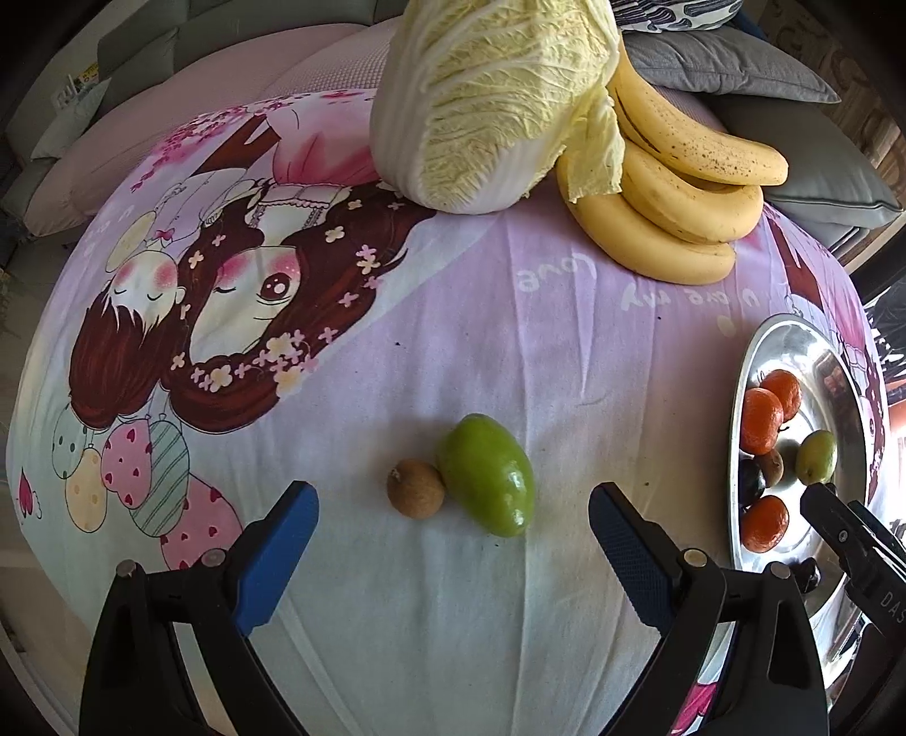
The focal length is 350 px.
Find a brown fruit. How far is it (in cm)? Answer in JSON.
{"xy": [415, 488], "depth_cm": 13.7}
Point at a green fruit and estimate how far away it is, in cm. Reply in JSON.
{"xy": [487, 476], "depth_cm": 13.0}
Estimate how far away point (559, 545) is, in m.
0.147
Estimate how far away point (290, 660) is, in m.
0.122
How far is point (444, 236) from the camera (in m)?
0.195
